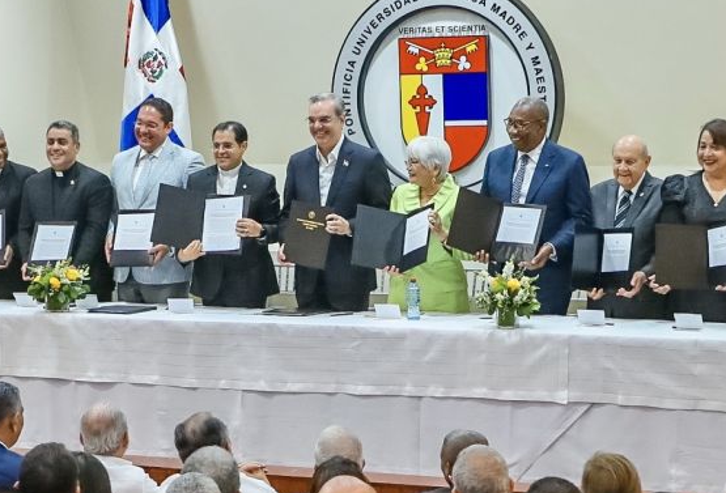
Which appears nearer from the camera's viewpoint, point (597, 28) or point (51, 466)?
point (51, 466)

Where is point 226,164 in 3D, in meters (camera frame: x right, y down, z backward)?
(-0.64, -0.39, -7.60)

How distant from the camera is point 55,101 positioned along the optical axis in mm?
10041

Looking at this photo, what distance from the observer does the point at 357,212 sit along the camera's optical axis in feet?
22.7

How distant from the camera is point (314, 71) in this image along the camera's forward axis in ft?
31.0

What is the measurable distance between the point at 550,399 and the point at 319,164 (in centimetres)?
186

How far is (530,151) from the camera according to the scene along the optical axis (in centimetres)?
736

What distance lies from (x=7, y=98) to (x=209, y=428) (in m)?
5.02

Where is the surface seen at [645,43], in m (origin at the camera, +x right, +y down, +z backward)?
(1.52, -1.09, -8.59)

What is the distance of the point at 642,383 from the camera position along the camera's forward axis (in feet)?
20.4

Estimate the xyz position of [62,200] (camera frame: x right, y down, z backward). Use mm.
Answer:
(-1474, -224, -7991)

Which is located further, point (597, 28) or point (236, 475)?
point (597, 28)

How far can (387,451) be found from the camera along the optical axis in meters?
6.62

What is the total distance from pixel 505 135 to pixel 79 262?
8.09ft

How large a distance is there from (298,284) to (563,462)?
1.74 metres

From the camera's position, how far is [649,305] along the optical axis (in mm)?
6955

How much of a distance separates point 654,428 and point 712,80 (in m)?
2.83

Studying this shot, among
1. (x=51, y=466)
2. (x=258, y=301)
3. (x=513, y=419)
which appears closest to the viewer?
(x=51, y=466)

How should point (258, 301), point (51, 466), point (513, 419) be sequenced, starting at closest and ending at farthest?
point (51, 466)
point (513, 419)
point (258, 301)

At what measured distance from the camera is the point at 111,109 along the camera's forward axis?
10.1m

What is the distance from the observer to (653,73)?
28.2 feet

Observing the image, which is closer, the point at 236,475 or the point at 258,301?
the point at 236,475

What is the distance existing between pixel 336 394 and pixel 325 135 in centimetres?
137
